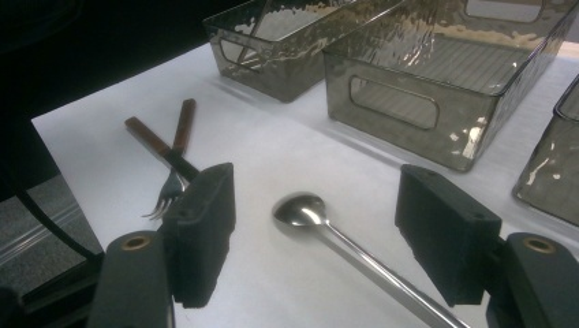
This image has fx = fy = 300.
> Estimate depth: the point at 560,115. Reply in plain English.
About 17.3cm.
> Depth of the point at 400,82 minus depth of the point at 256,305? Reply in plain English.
The gap is 4.2cm.
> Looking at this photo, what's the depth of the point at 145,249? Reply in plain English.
That's 6.3cm.
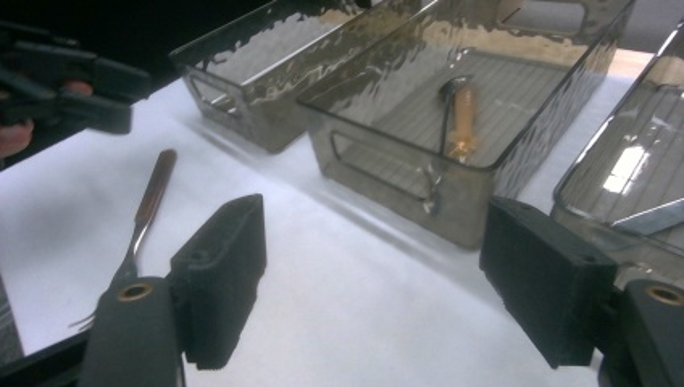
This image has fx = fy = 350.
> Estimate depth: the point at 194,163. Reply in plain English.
About 35.8cm.
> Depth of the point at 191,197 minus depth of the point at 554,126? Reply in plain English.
The gap is 7.6cm.
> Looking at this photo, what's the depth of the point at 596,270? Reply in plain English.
That's 6.6cm.
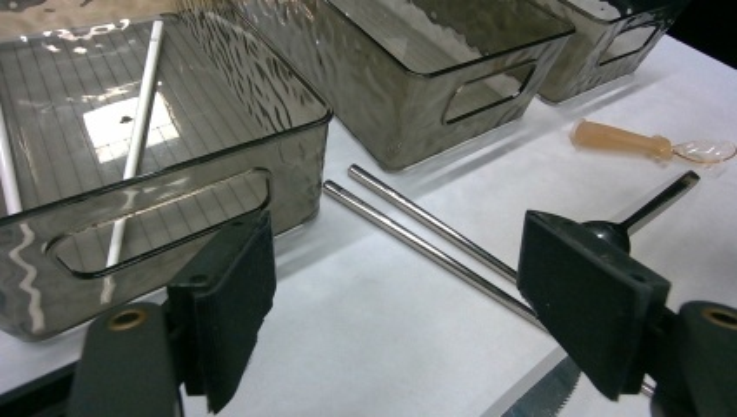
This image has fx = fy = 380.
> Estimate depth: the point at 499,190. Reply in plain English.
About 26.2cm.
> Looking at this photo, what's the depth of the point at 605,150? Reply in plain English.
That's 30.7cm.
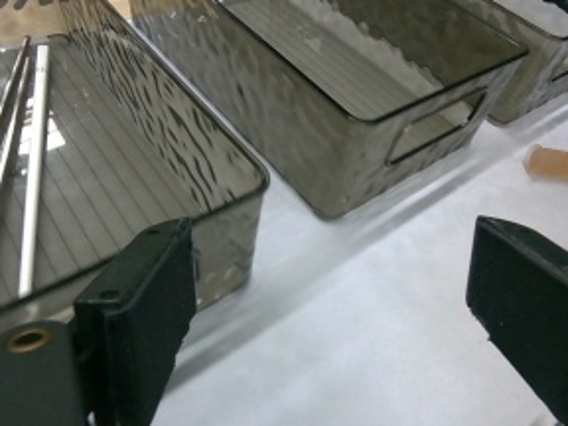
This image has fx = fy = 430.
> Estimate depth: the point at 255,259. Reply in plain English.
About 23.1cm.
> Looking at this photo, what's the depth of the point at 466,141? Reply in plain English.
That's 30.6cm.
